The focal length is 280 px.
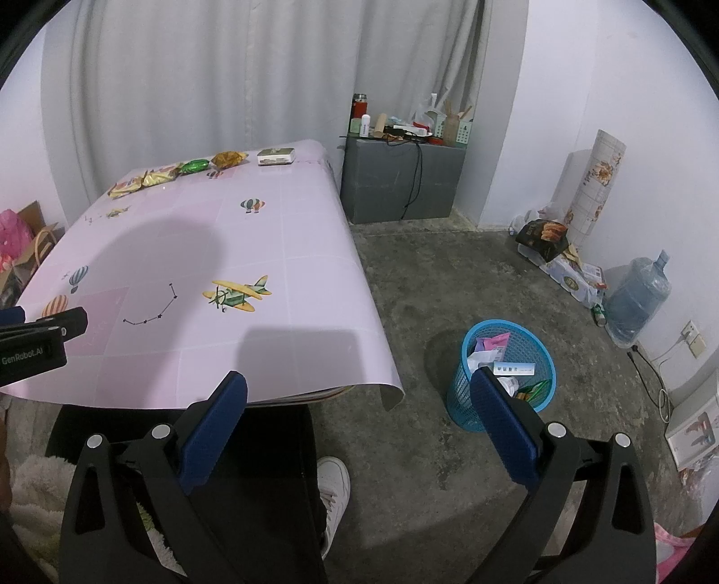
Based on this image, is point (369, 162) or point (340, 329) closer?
point (340, 329)

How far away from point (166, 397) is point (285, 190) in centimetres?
36.6

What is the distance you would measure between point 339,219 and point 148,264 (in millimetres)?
264

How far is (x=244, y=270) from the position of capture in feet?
0.898

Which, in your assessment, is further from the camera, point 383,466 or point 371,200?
point 371,200

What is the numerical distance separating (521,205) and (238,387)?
1678 mm

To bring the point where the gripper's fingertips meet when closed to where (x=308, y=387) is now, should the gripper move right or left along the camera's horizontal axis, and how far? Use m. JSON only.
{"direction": "left", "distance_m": 0.035}

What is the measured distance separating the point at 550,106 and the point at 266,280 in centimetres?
155.0

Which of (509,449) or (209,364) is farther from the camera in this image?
(209,364)

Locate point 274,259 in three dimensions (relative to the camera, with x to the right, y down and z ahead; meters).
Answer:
(-0.089, -0.043, 0.290)

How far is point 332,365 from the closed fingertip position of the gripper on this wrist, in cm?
7.9

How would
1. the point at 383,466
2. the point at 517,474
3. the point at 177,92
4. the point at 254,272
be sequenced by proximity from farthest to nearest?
1. the point at 177,92
2. the point at 383,466
3. the point at 254,272
4. the point at 517,474

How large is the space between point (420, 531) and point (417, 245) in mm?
1083

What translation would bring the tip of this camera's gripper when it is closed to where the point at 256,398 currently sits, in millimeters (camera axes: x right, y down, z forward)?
(-71, 35, 49)

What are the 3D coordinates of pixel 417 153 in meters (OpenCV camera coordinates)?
(0.272, -0.636, 1.076)

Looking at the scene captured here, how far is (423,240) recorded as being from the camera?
1241 millimetres

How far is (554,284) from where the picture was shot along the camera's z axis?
3.635ft

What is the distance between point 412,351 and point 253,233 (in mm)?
611

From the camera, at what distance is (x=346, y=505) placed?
46.3 centimetres

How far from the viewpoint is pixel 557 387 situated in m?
0.713

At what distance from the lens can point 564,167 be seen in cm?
116.1

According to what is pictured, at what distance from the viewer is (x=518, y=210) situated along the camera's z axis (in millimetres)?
1341

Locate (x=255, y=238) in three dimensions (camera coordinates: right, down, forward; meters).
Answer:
(-0.123, -0.074, 0.317)

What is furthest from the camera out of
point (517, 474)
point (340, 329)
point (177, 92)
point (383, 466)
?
point (177, 92)

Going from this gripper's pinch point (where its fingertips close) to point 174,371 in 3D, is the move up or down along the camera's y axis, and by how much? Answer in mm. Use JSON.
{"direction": "down", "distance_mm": 22}

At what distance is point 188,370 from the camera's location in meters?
0.185

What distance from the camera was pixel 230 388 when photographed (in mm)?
89
